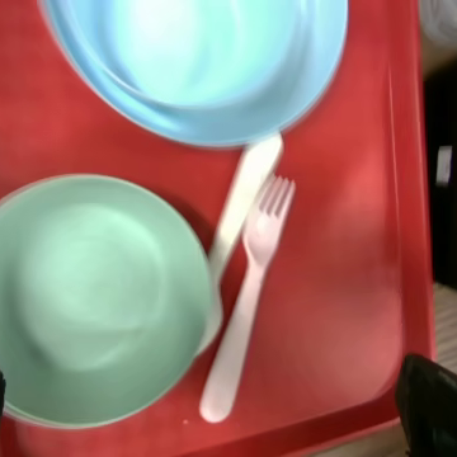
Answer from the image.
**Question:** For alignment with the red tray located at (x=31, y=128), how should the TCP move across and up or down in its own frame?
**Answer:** 9.2 cm left; 2.3 cm up

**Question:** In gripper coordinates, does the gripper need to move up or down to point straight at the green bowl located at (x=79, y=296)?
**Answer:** down

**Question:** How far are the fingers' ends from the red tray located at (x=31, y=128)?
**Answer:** around 18.2 cm

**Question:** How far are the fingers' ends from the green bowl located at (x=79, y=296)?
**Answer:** around 15.4 cm

